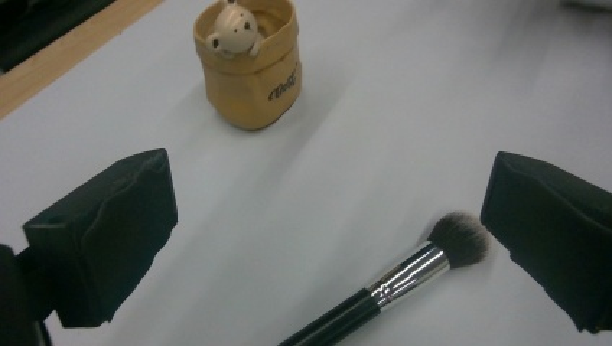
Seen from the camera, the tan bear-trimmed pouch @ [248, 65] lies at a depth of 22 centimetres.
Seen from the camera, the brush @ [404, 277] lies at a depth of 18 centimetres.
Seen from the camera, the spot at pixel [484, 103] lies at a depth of 27 centimetres.
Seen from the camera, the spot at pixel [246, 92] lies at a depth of 23 centimetres.
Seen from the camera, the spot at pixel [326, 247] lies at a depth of 22 centimetres.
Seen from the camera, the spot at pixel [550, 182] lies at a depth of 7 centimetres.
